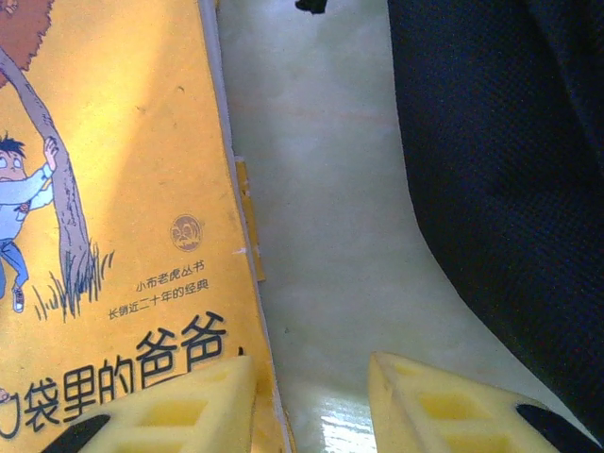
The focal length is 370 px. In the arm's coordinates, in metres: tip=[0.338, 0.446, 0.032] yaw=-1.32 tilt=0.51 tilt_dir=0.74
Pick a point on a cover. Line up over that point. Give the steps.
Cover: pixel (114, 189)
Spot straight below the gripper: (324, 351)
Error right in the picture ≈ -0.058 m
Error up in the picture ≈ 0.049 m
Picture right, in the arm's axes = (cos(yaw), sin(yaw)) = (cos(-1.32), sin(-1.32)) = (0.248, -0.969)
Picture up, in the arm's axes = (-sin(yaw), cos(yaw)) = (0.969, 0.248)
Move = error right * picture right + error up * picture up = -0.058 * (0.248, -0.969) + 0.049 * (0.969, 0.248) = (0.033, 0.068) m
Goal = tip + move = (0.338, 0.446) + (0.033, 0.068) = (0.371, 0.514) m
Length of the move = sqrt(0.033^2 + 0.068^2) = 0.076 m
Lined up before moving (within 0.02 m)? 0.076 >= 0.02, so no
